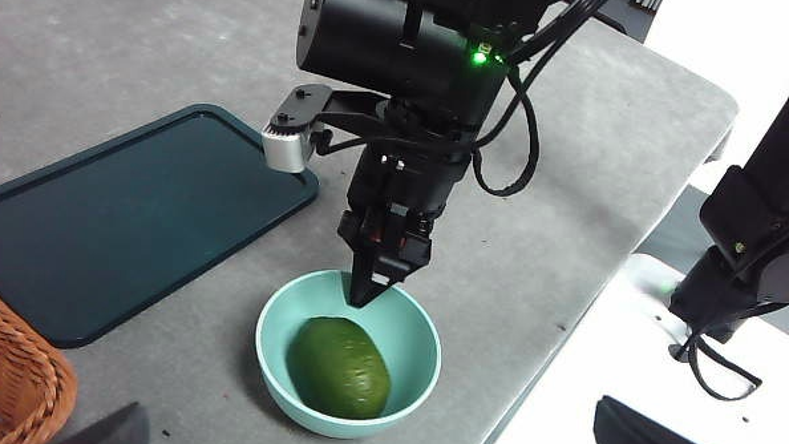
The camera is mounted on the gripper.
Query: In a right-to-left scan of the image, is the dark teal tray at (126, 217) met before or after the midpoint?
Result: After
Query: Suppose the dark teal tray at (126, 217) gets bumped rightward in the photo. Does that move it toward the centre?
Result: Yes
